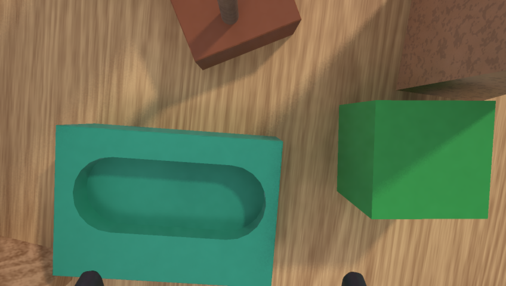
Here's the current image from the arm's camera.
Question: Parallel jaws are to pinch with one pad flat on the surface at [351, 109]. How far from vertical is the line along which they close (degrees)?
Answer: 90

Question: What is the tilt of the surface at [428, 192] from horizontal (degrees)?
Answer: 0

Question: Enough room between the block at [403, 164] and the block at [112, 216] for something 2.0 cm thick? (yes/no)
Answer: yes

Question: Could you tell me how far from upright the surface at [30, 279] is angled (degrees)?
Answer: 11

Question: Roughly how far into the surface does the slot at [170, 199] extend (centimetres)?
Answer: 1.3

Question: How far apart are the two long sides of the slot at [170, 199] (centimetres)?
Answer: 3.9

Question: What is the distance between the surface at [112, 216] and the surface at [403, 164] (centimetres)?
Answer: 15.3

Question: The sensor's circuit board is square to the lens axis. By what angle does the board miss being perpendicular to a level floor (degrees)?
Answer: 85

